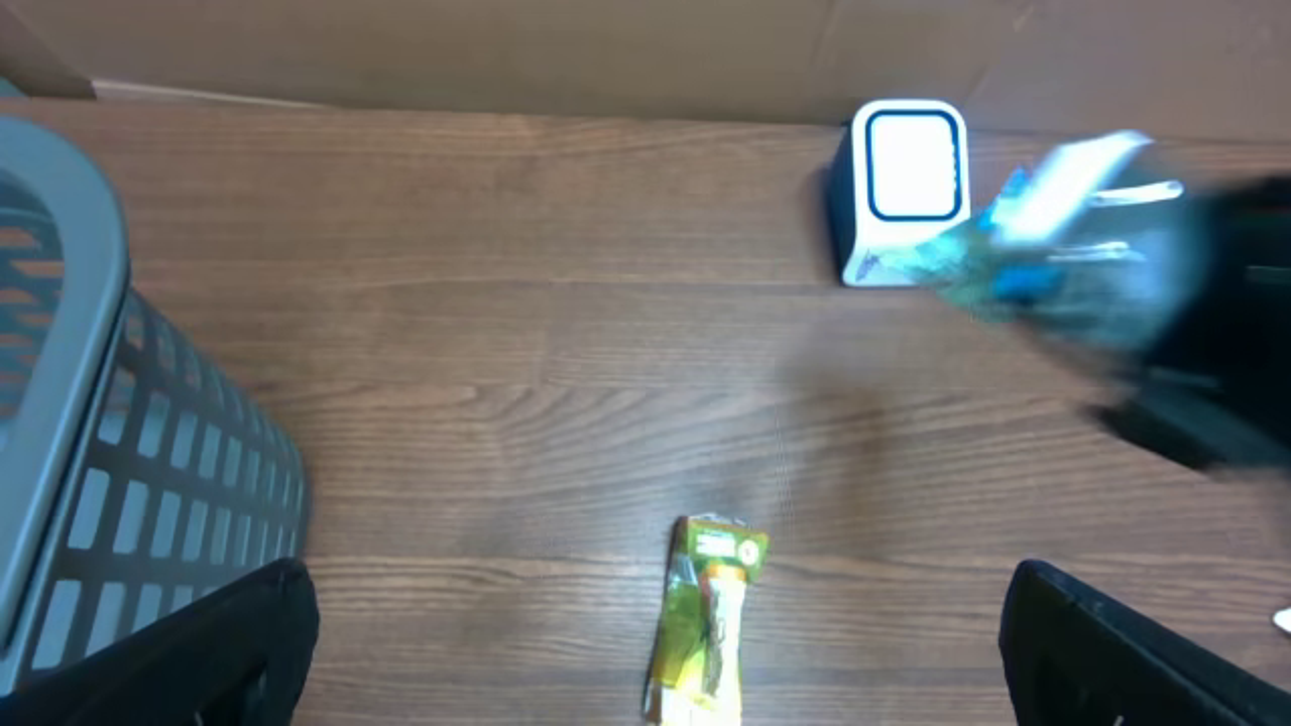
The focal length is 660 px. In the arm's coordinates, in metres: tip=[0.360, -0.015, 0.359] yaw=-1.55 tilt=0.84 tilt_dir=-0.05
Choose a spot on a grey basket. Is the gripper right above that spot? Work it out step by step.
Grey basket: pixel (154, 493)
Spot straight below the gripper: (605, 619)
Offset right in the image: about -0.184 m
Offset up in the image: about 0.043 m
Image right, in the arm's axes = (cos(yaw), sin(yaw)) = (cos(-1.55), sin(-1.55)) = (0.021, -1.000)
Image up, in the arm's axes = (-sin(yaw), cos(yaw)) = (1.000, 0.021)
Move = offset right * image right + offset up * image up = -0.184 * (0.021, -1.000) + 0.043 * (1.000, 0.021) = (0.039, 0.185) m
New position = tip + move = (0.360, -0.015) + (0.039, 0.185) = (0.399, 0.170) m
Distance to move = sqrt(0.039^2 + 0.185^2) = 0.189 m
Lined up (within 0.02 m)? 0.189 >= 0.02, so no
